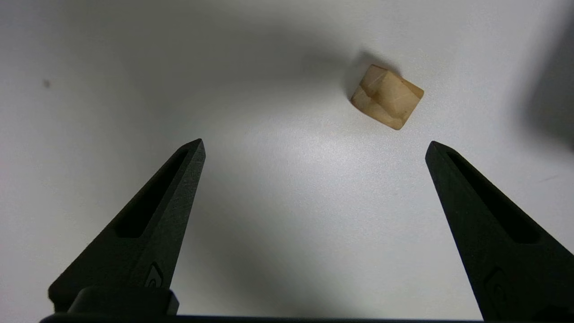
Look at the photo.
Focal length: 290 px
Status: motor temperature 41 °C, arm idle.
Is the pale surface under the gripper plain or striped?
Plain
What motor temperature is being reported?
41 °C
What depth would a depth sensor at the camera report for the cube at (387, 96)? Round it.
Approx. 16 cm.
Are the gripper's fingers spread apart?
Yes, there is a wide gap between the two fingers.
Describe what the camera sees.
A small tan, wooden-looking block sits on a plain, light grey surface. Two dark gripper fingers reach in from the lower left and lower right, and soft shadows fall across the surface.
